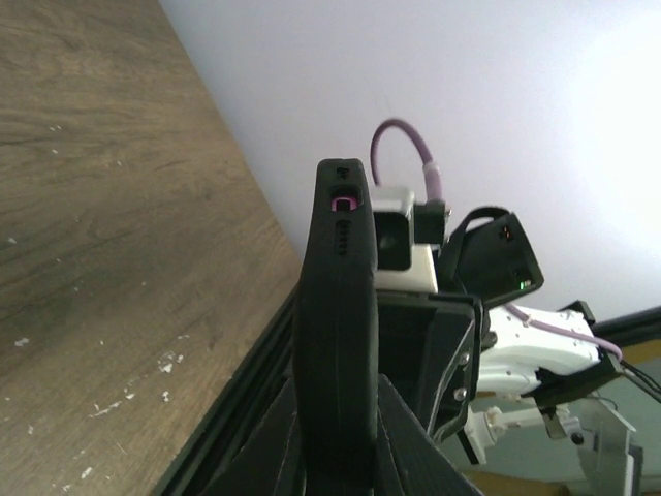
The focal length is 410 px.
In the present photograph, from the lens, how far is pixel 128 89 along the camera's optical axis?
493mm

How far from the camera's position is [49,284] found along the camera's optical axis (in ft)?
1.040

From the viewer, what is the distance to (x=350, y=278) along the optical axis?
70 mm

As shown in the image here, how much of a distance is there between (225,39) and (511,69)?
0.477 metres

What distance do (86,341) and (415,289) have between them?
0.271 metres

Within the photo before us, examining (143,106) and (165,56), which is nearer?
(143,106)

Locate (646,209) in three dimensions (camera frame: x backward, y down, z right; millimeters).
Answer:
(-656, -69, 510)

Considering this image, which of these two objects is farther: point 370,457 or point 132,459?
point 132,459

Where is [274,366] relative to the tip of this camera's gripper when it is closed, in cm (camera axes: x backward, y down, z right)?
(-45.7, 12.2, -8.3)

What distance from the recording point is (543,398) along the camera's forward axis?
0.495m

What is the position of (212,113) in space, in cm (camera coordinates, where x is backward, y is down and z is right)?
(-66.2, -22.7, -20.1)

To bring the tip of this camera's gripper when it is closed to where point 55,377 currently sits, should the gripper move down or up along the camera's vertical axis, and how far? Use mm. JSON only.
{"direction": "down", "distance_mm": 58}

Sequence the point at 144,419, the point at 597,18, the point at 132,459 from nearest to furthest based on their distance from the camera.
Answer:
the point at 132,459 → the point at 144,419 → the point at 597,18

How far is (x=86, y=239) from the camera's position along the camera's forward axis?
1.191 ft

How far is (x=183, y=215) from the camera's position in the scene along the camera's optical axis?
0.498 metres

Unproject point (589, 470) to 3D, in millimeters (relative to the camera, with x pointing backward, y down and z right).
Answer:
(-826, 452, 526)

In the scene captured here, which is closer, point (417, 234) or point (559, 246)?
point (417, 234)

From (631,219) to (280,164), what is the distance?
61.0 cm

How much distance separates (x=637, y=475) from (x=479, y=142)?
0.577 meters

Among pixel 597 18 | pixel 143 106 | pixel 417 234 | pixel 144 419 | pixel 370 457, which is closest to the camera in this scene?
pixel 370 457

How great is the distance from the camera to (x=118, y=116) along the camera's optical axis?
0.460 metres

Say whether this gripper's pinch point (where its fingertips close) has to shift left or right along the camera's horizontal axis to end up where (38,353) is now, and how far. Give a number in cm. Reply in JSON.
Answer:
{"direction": "left", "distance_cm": 21.7}

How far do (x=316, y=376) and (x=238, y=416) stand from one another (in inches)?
17.06

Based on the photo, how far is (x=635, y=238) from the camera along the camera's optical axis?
67.7 cm

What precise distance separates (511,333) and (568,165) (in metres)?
0.404

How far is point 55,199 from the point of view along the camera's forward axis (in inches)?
13.78

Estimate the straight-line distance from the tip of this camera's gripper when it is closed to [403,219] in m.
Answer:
0.122
